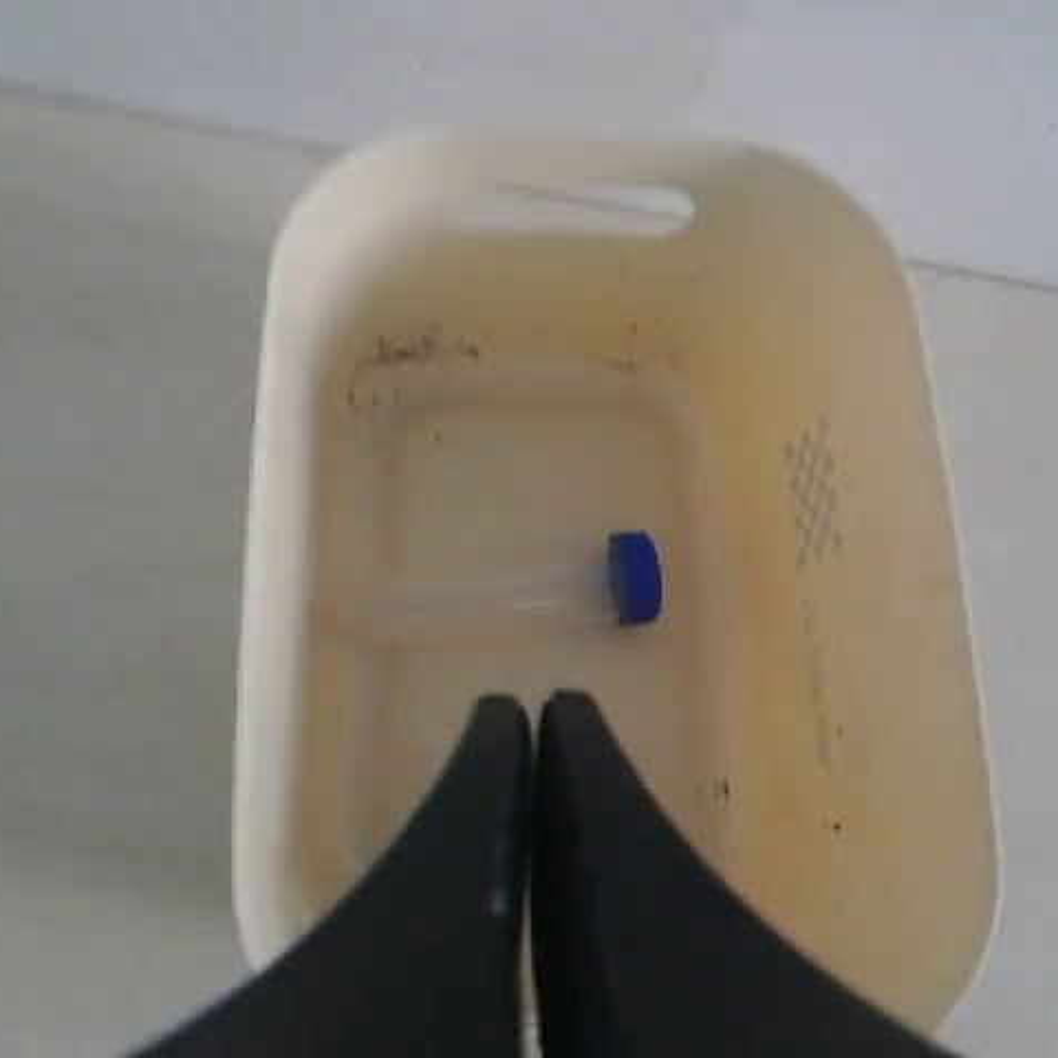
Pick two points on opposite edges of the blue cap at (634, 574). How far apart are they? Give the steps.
Physical size ≈ 3.4 cm
Edges: (629, 531), (641, 623)
Apparent size = √((641 - 629)² + (623 - 531)²) = 93 px
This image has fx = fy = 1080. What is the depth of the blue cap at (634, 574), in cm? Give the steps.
Distance from the camera = focal length × physical size / apparent size = 1080 × 3.4 / 93 = 39.5 cm
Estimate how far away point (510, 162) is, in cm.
31.3
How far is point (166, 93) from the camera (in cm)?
42.6
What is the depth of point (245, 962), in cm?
35.6
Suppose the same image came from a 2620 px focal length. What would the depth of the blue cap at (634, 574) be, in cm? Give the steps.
Distance from the camera = focal length × physical size / apparent size = 2620 × 3.4 / 93 = 95.8 cm
